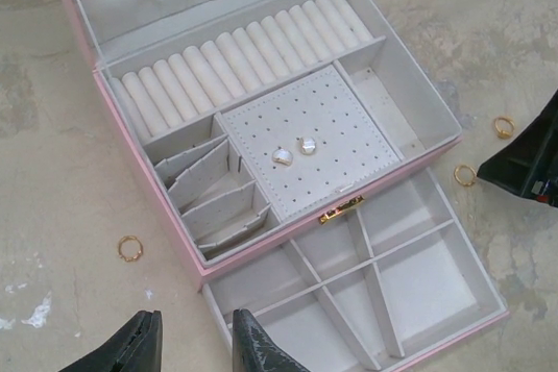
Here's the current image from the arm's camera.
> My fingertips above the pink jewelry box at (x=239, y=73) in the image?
no
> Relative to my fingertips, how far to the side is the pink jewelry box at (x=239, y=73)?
2.3 centimeters to the right
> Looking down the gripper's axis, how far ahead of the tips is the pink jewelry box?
25.2 centimeters
